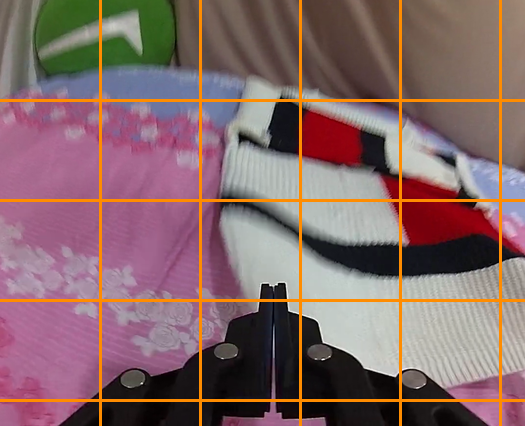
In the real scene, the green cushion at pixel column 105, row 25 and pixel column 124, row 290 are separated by 60.5 cm, point to point.
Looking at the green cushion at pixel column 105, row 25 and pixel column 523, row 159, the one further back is pixel column 523, row 159.
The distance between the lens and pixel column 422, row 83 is 56.5 cm.
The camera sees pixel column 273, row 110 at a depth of 47.8 cm.
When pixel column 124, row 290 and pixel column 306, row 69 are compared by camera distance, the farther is pixel column 306, row 69.
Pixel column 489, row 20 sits 40.4 cm from the camera.
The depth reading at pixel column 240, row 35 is 61.1 cm.
